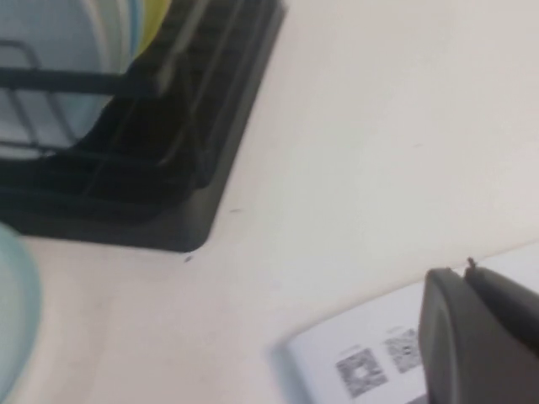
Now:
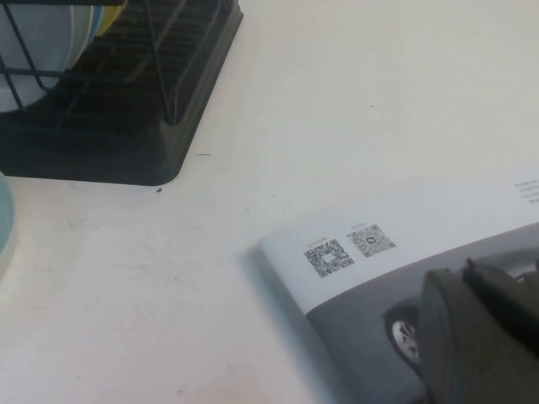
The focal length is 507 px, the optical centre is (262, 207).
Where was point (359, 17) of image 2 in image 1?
[400, 23]
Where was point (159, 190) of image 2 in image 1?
[188, 259]
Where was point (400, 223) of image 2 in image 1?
hidden
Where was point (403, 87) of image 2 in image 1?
[449, 124]
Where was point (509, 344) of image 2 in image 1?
on the gripper
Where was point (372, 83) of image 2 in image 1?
[414, 118]
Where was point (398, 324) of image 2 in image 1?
out of view
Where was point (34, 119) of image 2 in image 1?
[62, 185]
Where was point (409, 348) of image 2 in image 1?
out of view
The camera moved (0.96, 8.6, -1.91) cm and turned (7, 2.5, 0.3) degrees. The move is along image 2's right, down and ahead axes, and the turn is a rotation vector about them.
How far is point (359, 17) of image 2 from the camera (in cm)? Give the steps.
Same point in image 1: (400, 23)
Lens distortion: small
With the camera's turn undone = (400, 23) rotated by (-7, -2.5, -0.3) degrees = (371, 91)
Disparity in y = 91 - 17 = 74 px
Pixels from centre = 91 - 207 = -116 px
Depth = (focal length * move down - pixels from centre * move ahead) / disparity = (507 * 8.6 - (-116) * (-1.91)) / 74 = (4360.2 - 221.56) / 74 = 4138.64 / 74 = 55.9 cm
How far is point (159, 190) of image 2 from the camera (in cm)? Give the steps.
Same point in image 1: (188, 259)
Lens distortion: small
With the camera's turn undone = (188, 259) rotated by (-7, -2.5, -0.3) degrees = (164, 324)
Disparity in y = 324 - 190 = 134 px
Pixels from centre = 324 - 207 = 117 px
Depth = (focal length * move down - pixels from centre * move ahead) / disparity = (507 * 8.6 - 117 * (-1.91)) / 134 = (4360.2 - (-223.47)) / 134 = 4583.67 / 134 = 34.2 cm
